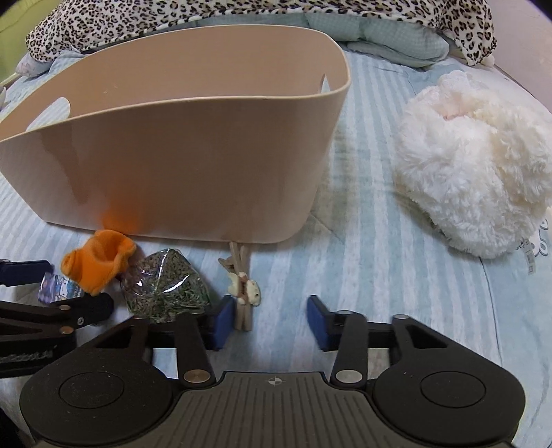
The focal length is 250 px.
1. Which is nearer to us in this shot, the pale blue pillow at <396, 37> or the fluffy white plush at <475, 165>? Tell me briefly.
The fluffy white plush.
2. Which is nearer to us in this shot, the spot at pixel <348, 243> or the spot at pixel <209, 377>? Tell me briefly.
The spot at pixel <209, 377>.
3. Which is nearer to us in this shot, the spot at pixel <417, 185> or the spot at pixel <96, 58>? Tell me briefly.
The spot at pixel <417, 185>.
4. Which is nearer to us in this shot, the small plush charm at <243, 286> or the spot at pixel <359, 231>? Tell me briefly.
The small plush charm at <243, 286>.
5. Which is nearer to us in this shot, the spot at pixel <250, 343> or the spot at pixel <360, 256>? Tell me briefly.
The spot at pixel <250, 343>.
